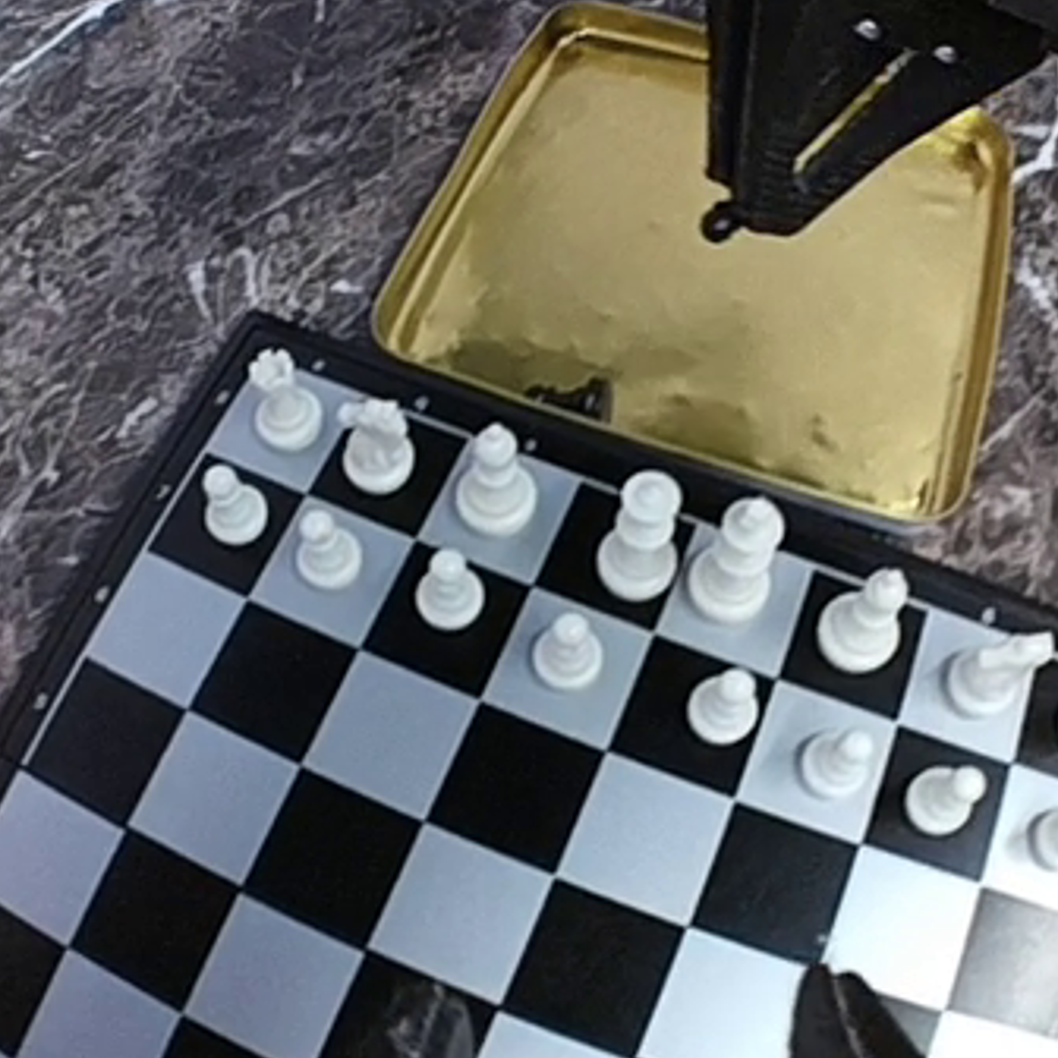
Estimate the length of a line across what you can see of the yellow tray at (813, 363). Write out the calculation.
Real span ≈ 18.1 cm
Opposite edges: (457, 162), (996, 337)
Apparent span = sqrt((996 - 457)^2 + (337 - 162)^2) = 567 px
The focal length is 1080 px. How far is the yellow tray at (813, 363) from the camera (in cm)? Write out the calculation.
Depth = focal length * real span / apparent span = 1080 * 18.1 / 567 = 34.5 cm
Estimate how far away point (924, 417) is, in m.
0.311
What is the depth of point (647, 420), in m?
0.304
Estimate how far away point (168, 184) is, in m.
0.339
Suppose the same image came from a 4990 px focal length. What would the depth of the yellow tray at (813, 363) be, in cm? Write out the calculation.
Depth = focal length * real span / apparent span = 4990 * 18.1 / 567 = 159.3 cm
